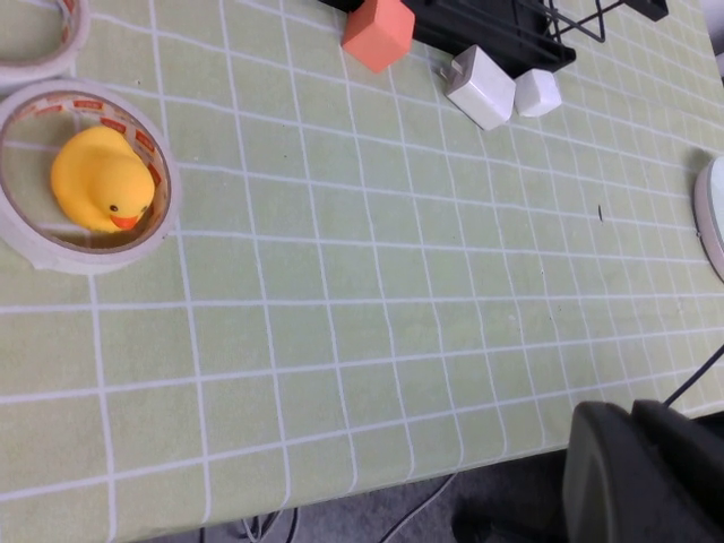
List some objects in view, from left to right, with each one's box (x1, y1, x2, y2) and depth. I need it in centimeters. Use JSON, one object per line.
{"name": "roll of tape", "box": [0, 79, 181, 274], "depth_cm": 34.7}
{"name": "roll of tape", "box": [0, 0, 90, 94], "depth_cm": 35.0}
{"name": "yellow rubber duck", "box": [51, 126, 155, 232], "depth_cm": 32.0}
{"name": "black plastic tray", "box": [320, 0, 576, 78], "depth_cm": 61.3}
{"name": "orange cube", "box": [343, 0, 415, 74], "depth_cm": 48.4}
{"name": "small white cube", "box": [446, 45, 516, 130], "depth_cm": 55.9}
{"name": "small white cube", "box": [515, 69, 562, 118], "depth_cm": 62.5}

